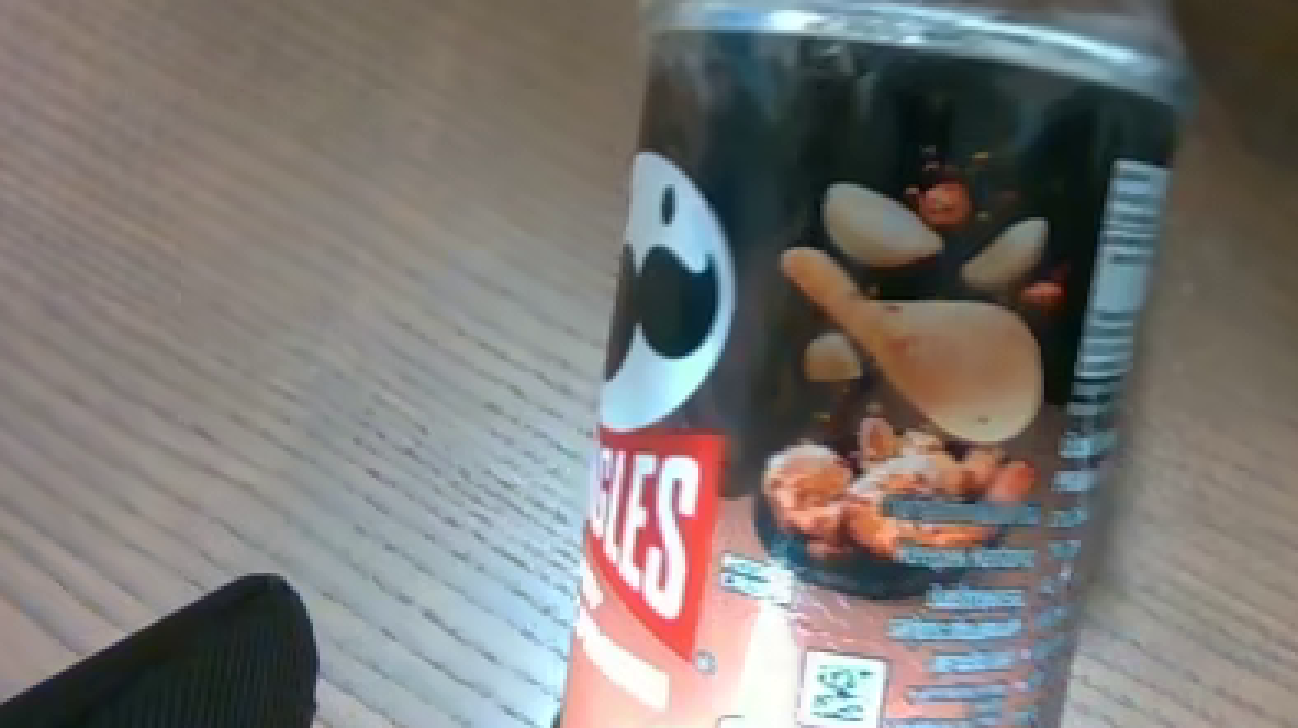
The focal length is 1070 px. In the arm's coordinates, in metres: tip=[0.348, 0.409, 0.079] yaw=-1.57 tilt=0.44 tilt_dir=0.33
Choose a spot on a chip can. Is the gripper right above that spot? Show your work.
Chip can: pixel (868, 436)
Spot straight below the gripper: (831, 593)
Offset right in the picture ~ 0.004 m
Offset up in the picture ~ 0.017 m
Picture right, in the arm's axes = (cos(yaw), sin(yaw)) = (cos(-1.57), sin(-1.57)) = (0.001, -1.000)
Picture up, in the arm's axes = (-sin(yaw), cos(yaw)) = (1.000, 0.001)
Move = offset right * picture right + offset up * picture up = 0.004 * (0.001, -1.000) + 0.017 * (1.000, 0.001) = (0.017, -0.004) m
Goal = tip + move = (0.348, 0.409) + (0.017, -0.004) = (0.365, 0.405) m
Length of the move = sqrt(0.017**2 + (-0.004)**2) = 0.017 m
Lined up (within 0.02 m)? 0.017 < 0.02, so yes
